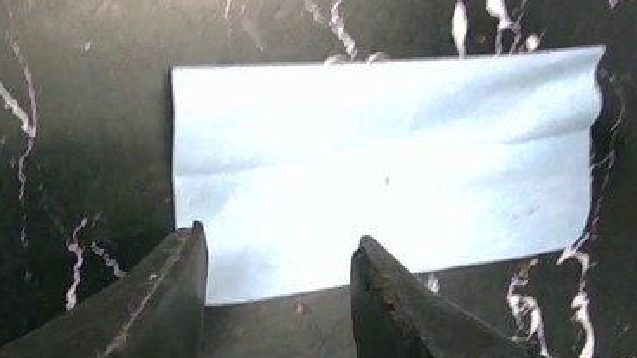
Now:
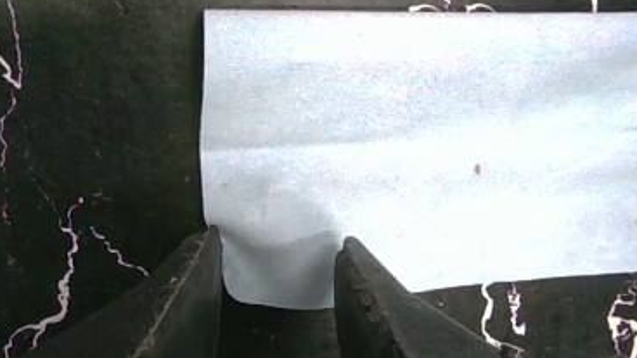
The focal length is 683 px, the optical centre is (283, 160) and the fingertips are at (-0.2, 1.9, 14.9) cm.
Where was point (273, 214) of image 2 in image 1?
[231, 222]
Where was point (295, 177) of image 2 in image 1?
[248, 193]
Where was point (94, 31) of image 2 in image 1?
[90, 89]
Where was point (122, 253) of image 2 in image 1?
[117, 264]
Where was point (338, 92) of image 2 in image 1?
[278, 125]
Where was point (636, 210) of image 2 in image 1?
[513, 207]
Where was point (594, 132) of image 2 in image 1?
[472, 146]
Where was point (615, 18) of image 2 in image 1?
[475, 60]
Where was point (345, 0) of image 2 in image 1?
[277, 57]
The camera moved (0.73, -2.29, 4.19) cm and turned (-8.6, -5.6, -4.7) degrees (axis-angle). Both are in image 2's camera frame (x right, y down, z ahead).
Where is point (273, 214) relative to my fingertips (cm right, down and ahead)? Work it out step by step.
Match in image 1: (231, 222)
Lens distortion: small
With the camera's turn undone = (231, 222) rotated by (8.6, 5.6, 4.7) degrees = (297, 118)
Parallax in y = 118 - 214 = -96 px
Pixels from centre = 118 - 160 = -42 px
Depth = (focal length * move down - pixels from centre * move ahead) / parallax = (683 * (-2.29) - (-42) * 4.19) / (-96) = (-1564.07 - (-175.98)) / (-96) = -1388.09 / (-96) = 14.5 cm
Right of the camera = (x - centre x) * depth / focal length = (273 - 283) * 14.5 / 683 = -0.2 cm
Down from the camera = (y - centre y) * depth / focal length = (214 - 160) * 14.5 / 683 = 1.1 cm
Offset = (right, down, depth) - fingertips = (-0.2, 1.1, 14.5) - (-0.2, 1.9, 14.9) = (0.0, -0.8, -0.4) cm
Between the fingers? yes
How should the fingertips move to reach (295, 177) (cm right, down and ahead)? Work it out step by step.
Match in image 1: (248, 193)
Lens distortion: small
With the camera's turn undone = (248, 193) rotated by (8.6, 5.6, 4.7) degrees = (316, 90)
Parallax in y = 90 - 177 = -87 px
Pixels from centre = 90 - 160 = -70 px
Depth = (focal length * move down - pixels from centre * move ahead) / parallax = (683 * (-2.29) - (-70) * 4.19) / (-87) = (-1564.07 - (-293.3)) / (-87) = -1270.77 / (-87) = 14.6 cm
Right of the camera = (x - centre x) * depth / focal length = (295 - 283) * 14.6 / 683 = 0.3 cm
Down from the camera = (y - centre y) * depth / focal length = (177 - 160) * 14.6 / 683 = 0.4 cm
Offset = (right, down, depth) - fingertips = (0.3, 0.4, 14.6) - (-0.2, 1.9, 14.9) = (0.5, -1.5, -0.3) cm
Between the fingers? maybe
